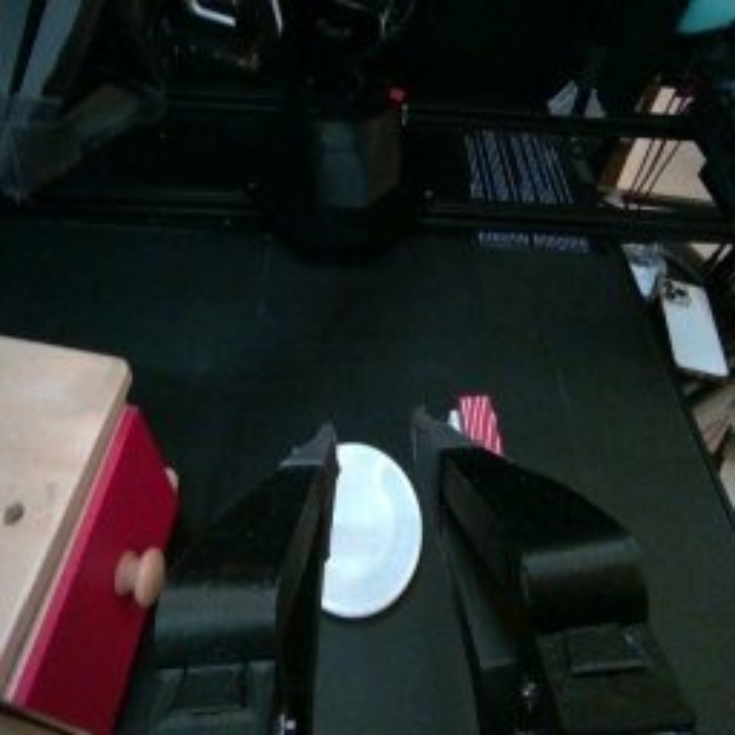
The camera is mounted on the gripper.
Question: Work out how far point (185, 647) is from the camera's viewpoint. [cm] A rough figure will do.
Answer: approx. 7 centimeters

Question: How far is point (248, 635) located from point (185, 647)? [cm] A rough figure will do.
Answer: approx. 1 centimeter

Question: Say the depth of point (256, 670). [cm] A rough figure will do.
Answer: approx. 7 centimeters

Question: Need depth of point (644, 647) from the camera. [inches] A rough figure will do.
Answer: approx. 3 inches

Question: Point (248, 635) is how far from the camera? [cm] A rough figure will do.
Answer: approx. 7 centimeters

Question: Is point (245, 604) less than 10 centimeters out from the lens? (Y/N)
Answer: Y

